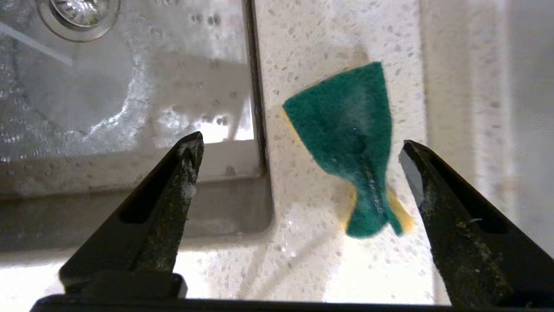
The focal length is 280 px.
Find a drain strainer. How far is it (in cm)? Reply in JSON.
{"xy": [79, 20], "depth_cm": 38.7}
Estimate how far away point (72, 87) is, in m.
0.39
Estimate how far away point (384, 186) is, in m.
0.17
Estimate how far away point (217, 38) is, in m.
0.39
